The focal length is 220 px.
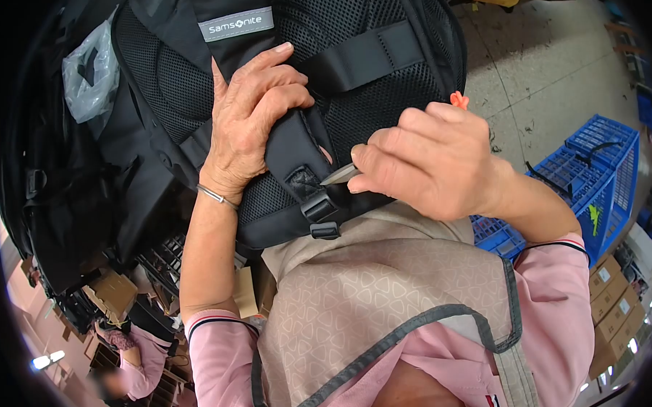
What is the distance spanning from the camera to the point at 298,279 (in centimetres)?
22.4

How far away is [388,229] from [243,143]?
20.9 cm

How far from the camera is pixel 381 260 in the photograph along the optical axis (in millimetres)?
229

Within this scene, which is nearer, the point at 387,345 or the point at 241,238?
the point at 387,345

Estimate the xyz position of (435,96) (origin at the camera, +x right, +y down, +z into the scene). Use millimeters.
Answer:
(89, -89, 153)

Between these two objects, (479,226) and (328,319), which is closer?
(328,319)

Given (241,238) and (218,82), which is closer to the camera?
(218,82)

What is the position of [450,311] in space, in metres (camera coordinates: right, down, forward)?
(0.087, 0.077, 0.126)

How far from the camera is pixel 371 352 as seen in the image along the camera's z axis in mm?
149

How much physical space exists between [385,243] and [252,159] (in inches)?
6.67

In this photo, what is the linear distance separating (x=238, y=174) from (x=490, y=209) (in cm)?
23.3

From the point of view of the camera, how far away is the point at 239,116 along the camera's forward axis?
6.21 inches

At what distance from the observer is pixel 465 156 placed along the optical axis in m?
0.110

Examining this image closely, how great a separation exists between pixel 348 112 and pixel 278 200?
0.122 m

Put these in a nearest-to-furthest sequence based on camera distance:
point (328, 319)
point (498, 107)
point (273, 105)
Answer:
point (273, 105) < point (328, 319) < point (498, 107)

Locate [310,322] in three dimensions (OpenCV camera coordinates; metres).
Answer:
(-0.014, 0.104, 0.174)

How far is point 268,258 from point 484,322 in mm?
358

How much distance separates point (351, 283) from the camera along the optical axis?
0.625 feet

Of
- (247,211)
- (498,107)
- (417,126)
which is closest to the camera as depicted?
(417,126)

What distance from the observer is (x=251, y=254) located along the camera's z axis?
1.008 ft

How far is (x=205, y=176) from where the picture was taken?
8.55 inches

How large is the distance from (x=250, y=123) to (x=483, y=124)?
166 millimetres

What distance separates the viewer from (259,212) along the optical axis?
25.6cm
